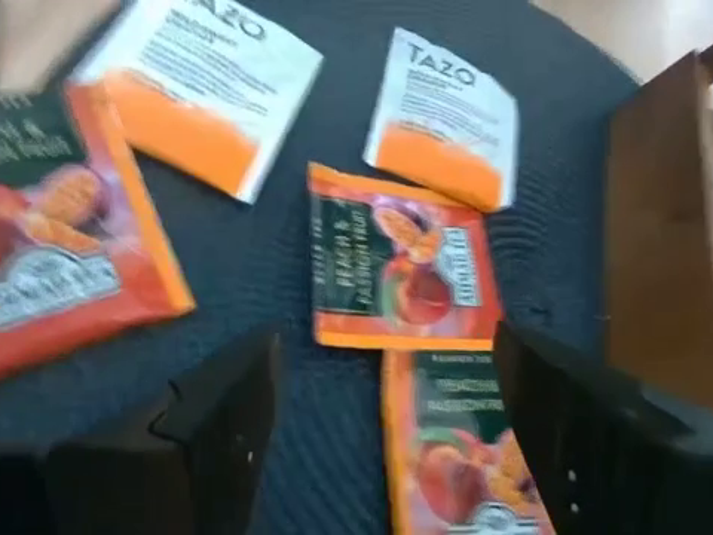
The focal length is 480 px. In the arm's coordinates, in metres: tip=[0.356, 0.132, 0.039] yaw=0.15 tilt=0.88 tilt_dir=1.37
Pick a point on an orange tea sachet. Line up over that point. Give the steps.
Orange tea sachet: pixel (28, 266)
Where the gripper would land: (309, 385)
Gap right in the image: about -0.079 m
Gap up in the image: about 0.023 m
Image right, in the arm's axes = (cos(yaw), sin(yaw)) = (cos(0.15), sin(0.15)) = (0.989, 0.149)
Image up, in the arm's axes = (-sin(yaw), cos(yaw)) = (-0.149, 0.989)
Move = gap right * image right + gap up * image up = -0.079 * (0.989, 0.149) + 0.023 * (-0.149, 0.989) = (-0.082, 0.011) m
Target = tip + move = (0.356, 0.132) + (-0.082, 0.011) = (0.274, 0.143) m
Distance to move = sqrt((-0.082)^2 + 0.011^2) = 0.083 m
Lined up before moving (within 0.02 m)? 0.083 >= 0.02, so no
